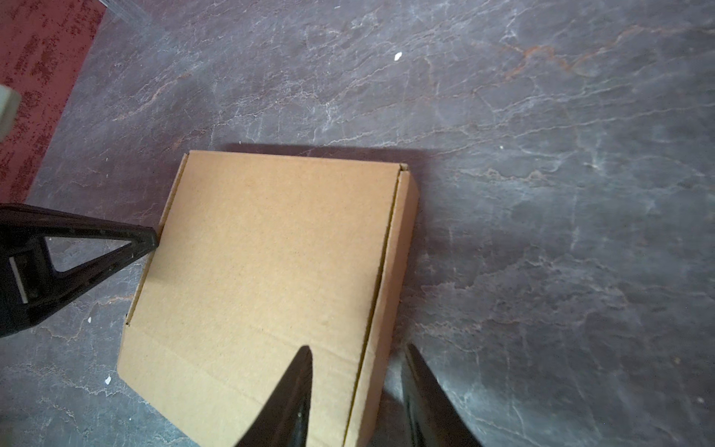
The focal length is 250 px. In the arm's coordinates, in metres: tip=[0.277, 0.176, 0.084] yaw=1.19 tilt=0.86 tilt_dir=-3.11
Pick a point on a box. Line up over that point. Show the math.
Box: at (274, 270)
Spot straight below the gripper: (380, 345)
Gap right in the picture: about -0.066 m
Gap up in the picture: about 0.037 m
Picture right, in the arm's axes = (cos(yaw), sin(yaw)) = (cos(1.19), sin(1.19)) = (0.372, 0.928)
Picture up, in the arm's axes = (-sin(yaw), cos(yaw)) = (-0.928, 0.372)
Move = gap right * picture right + gap up * picture up = -0.066 * (0.372, 0.928) + 0.037 * (-0.928, 0.372) = (-0.059, -0.047) m
New position = tip + move = (0.277, 0.176) + (-0.059, -0.047) = (0.218, 0.129) m
Length of the move = sqrt((-0.059)^2 + (-0.047)^2) = 0.075 m
Already lined up (within 0.02 m)? 0.075 >= 0.02, so no
